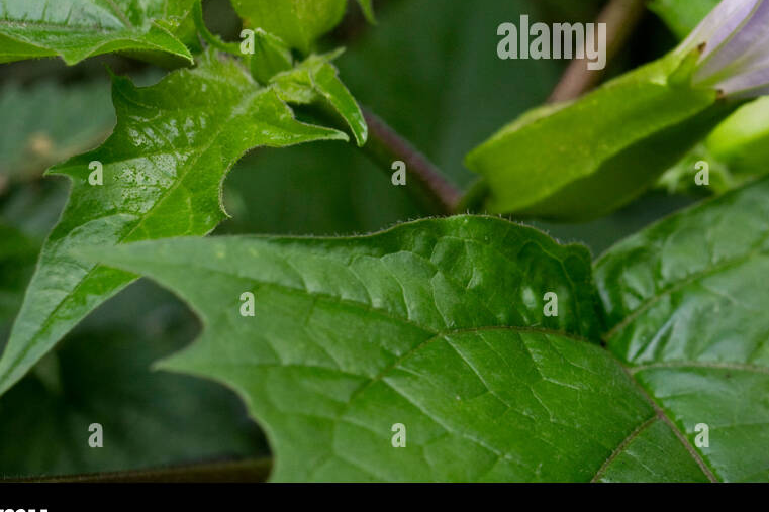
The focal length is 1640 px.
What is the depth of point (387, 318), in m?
0.21
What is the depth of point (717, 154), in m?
0.26
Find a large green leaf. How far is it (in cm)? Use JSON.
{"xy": [146, 189], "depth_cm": 20.8}
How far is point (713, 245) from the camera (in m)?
0.25
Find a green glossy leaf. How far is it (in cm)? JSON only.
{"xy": [406, 346], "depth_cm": 20.4}
